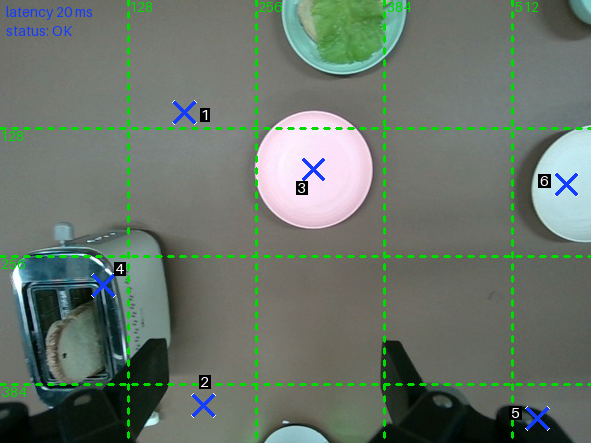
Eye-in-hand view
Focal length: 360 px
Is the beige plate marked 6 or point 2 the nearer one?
beige plate marked 6
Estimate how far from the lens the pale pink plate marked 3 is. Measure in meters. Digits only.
0.637
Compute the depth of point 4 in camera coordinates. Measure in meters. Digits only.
0.507
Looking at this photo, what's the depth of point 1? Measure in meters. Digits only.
0.636
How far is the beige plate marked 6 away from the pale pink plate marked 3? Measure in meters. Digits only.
0.425
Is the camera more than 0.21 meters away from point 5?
No
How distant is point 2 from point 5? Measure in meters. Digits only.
0.733
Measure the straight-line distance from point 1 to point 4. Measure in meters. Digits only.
0.317
